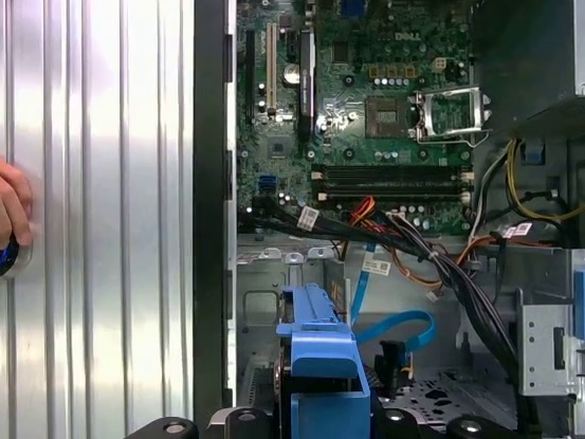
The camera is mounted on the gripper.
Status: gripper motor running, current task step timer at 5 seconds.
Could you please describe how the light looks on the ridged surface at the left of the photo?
The light is bright there and leaves shiny reflections along the ridges.
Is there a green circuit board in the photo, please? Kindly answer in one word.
Yes
How far from the camera would you say the point at (0, 91) is? [cm] Reply in plain English.
43.8cm or so.
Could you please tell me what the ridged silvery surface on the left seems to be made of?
It seems to be made of metal.
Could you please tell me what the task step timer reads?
The task step timer reads 5 seconds.
